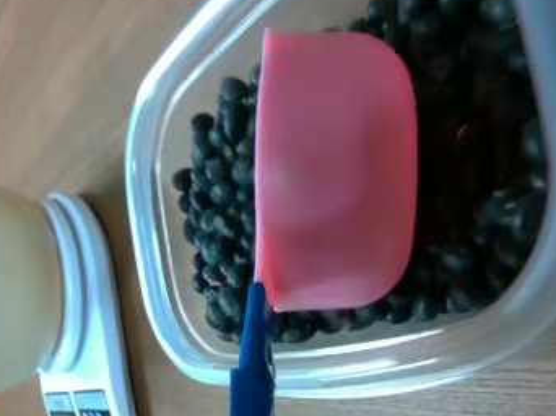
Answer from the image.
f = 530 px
Q: How wide should I open the fingers to get around the pink scoop? Measure in mm.
A: Approx. 37 millimeters.
Q: Which one's nearer, the pink scoop or the white scale?
A: The pink scoop.
Q: Distance between the pink scoop at 335,147 and the white scale at 86,389 please
Measure in mm.
A: Approx. 335 millimeters.
Q: Before I go further, how long is the pink scoop? Measure in mm.
A: Approx. 66 millimeters.
